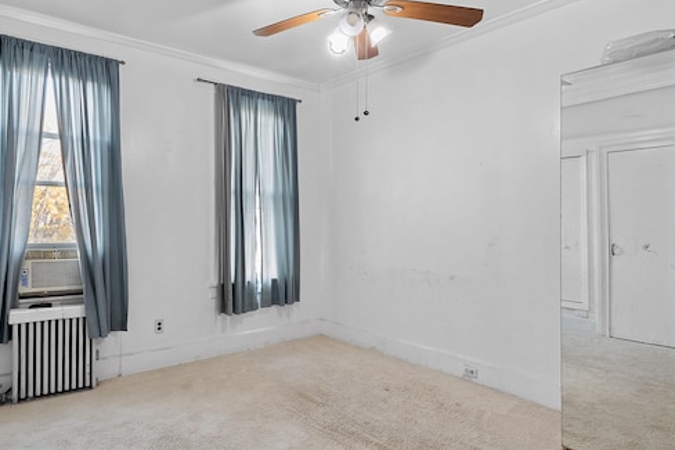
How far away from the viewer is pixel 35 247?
3.26 metres

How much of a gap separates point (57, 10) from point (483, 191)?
3.38 meters

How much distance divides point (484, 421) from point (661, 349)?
3.60ft

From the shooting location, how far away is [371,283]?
4.55 meters

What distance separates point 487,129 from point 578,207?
1.14 metres

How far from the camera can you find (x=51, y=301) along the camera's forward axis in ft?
10.7

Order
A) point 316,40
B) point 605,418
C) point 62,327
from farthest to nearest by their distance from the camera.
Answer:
point 316,40 > point 62,327 > point 605,418

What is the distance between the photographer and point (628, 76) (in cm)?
240

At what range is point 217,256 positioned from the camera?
4190mm

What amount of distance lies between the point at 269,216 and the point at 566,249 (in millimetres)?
2705

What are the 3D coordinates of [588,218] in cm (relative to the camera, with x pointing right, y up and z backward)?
(137, 4, -262)

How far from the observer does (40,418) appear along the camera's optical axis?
2756 mm

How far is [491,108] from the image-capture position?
3576 millimetres

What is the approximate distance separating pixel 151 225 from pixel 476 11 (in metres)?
2.89

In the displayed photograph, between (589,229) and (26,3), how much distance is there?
3835mm

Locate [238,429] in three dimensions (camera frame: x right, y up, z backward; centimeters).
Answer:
(-60, -123, -271)

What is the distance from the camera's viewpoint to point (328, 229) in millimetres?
5027

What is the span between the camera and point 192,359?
4.00 metres

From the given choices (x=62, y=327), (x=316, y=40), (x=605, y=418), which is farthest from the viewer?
(x=316, y=40)

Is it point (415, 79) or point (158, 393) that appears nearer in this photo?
point (158, 393)

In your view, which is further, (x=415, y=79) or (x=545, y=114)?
(x=415, y=79)

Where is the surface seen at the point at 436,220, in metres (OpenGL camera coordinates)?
(0.83, 0.03, -3.95)
